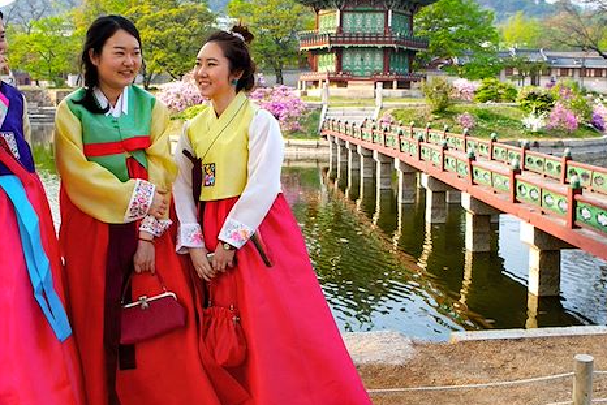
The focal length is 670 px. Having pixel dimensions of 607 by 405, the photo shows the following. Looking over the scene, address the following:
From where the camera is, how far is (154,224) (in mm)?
2819

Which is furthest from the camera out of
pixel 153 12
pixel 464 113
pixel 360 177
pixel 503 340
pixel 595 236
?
pixel 153 12

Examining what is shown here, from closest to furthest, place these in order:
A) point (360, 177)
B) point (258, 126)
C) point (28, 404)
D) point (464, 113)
point (28, 404) → point (258, 126) → point (360, 177) → point (464, 113)

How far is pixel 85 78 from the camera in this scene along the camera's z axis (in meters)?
2.88

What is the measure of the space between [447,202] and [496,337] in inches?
471

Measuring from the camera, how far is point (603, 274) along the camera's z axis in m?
10.9

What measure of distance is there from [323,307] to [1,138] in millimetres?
1426

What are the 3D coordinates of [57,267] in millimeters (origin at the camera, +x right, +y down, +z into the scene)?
(-973, 258, 2742)

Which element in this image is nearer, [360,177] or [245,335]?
[245,335]

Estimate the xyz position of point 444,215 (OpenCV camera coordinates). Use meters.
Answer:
(3.39, 0.31, 15.94)

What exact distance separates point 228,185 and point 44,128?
1697 inches

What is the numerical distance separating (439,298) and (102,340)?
838 cm

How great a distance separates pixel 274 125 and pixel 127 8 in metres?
44.2

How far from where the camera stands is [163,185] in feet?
9.48

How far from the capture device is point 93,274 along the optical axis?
111 inches

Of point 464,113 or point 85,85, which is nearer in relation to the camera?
point 85,85

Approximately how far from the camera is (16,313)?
2485mm

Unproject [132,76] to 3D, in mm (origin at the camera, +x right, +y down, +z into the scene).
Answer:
(-720, -534, 2882)

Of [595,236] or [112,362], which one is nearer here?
[112,362]

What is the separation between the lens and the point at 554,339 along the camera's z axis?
4.69 metres

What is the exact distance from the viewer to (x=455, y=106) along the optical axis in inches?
1180

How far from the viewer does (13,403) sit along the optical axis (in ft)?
8.06

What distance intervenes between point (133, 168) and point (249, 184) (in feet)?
1.66
